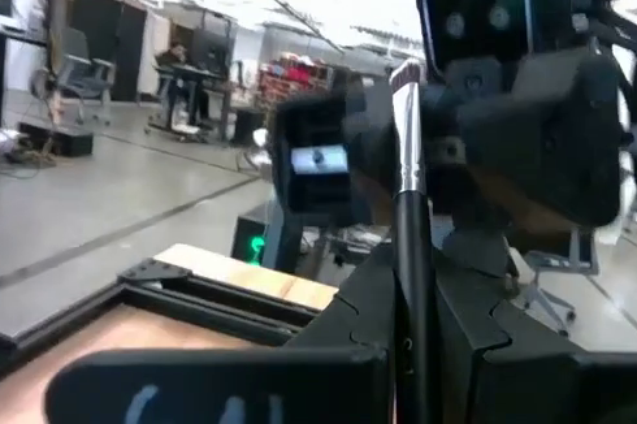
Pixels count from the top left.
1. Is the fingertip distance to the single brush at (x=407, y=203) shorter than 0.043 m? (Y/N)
Y.
